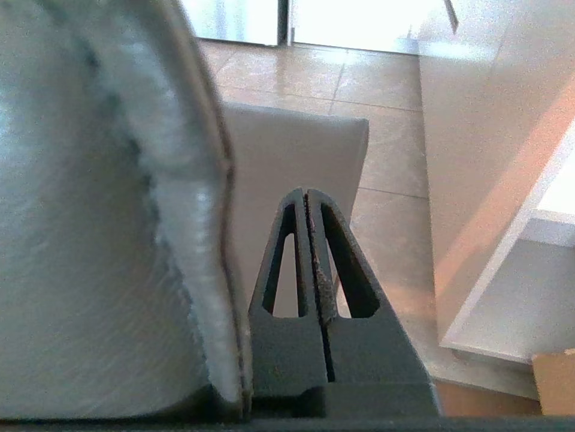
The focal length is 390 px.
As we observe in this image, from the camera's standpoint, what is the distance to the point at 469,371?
81.4 cm

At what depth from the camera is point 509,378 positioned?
79.6 centimetres

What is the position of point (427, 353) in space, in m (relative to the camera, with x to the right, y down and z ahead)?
(0.304, 0.298, 0.837)

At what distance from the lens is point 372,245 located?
107.3cm

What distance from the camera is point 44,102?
1.83 inches

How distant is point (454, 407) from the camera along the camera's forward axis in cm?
75.4

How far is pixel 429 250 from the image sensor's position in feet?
3.478

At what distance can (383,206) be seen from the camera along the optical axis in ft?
3.923

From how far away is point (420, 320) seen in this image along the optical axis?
90.5 cm

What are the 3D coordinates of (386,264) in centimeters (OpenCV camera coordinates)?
(26.1, 12.8, 102.5)

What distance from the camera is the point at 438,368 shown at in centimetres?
81.4

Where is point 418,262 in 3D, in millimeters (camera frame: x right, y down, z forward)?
(350, 124, 1035)
